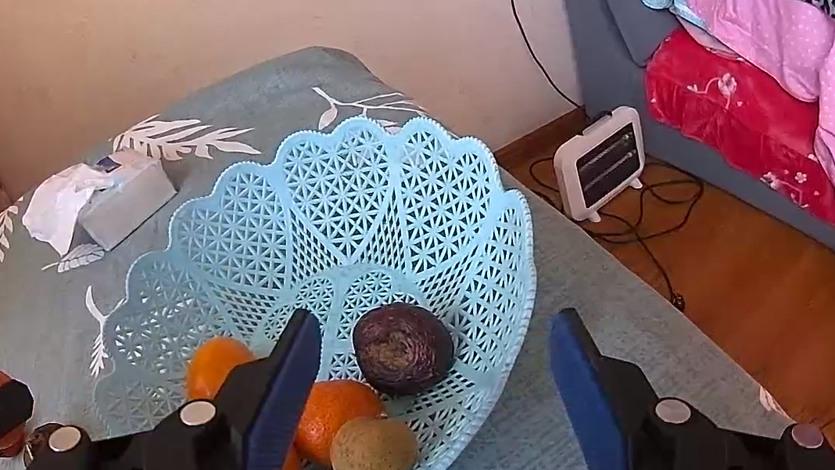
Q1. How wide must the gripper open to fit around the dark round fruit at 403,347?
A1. 0.039 metres

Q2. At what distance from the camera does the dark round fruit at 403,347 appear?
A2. 0.182 metres

